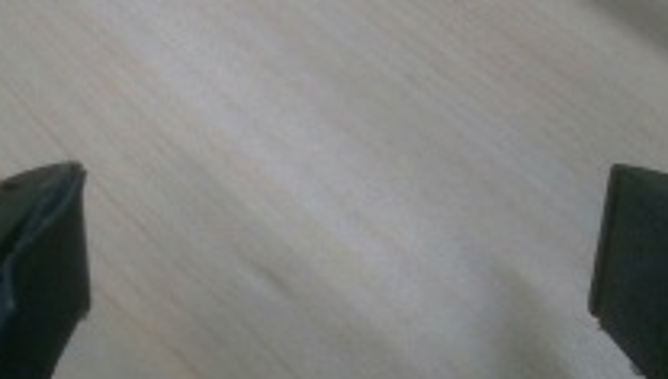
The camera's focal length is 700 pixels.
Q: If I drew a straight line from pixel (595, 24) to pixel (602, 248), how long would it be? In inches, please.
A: 2.6 inches
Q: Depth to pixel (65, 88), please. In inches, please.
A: 5.3 inches
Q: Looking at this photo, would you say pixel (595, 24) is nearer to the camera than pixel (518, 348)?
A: Nope
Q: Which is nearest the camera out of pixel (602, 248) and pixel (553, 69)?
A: Pixel (602, 248)
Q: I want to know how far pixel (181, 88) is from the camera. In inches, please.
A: 5.4 inches
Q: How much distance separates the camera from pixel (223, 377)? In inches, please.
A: 4.6 inches
